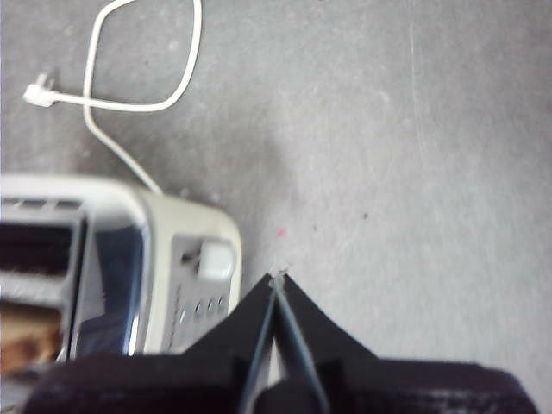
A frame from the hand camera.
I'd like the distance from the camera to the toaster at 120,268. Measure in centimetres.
That's 25.1 cm.
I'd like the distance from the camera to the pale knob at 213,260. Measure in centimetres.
That's 30.1 cm.
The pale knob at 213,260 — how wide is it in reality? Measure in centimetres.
2.8 cm wide.
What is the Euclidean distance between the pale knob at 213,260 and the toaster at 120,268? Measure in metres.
Best guess: 0.071 m.
